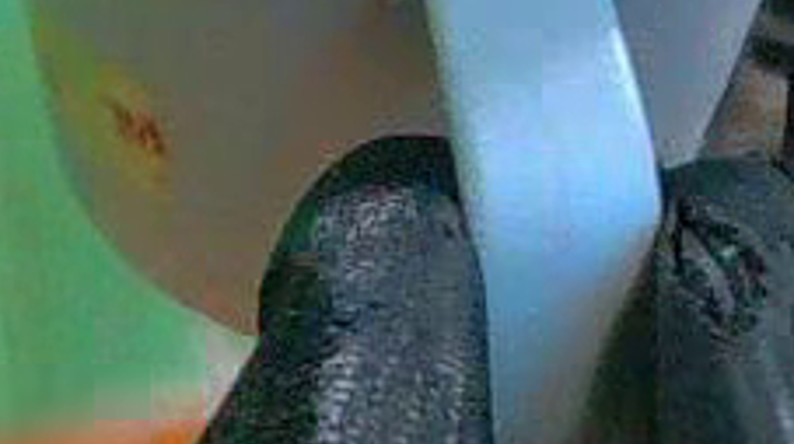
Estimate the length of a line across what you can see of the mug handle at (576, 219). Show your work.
True size ≈ 1.1 cm
Edges: (475, 234), (658, 207)
Apparent size = √((658 - 475)² + (234 - 207)²) = 185 px
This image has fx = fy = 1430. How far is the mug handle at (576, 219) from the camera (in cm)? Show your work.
Distance = focal length × true size / apparent size = 1430 × 1.1 / 185 = 8.5 cm
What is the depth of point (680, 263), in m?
0.08
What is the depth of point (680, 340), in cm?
7.6
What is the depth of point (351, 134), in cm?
10.9
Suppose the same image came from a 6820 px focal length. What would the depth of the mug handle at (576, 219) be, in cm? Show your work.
Distance = focal length × true size / apparent size = 6820 × 1.1 / 185 = 40.6 cm
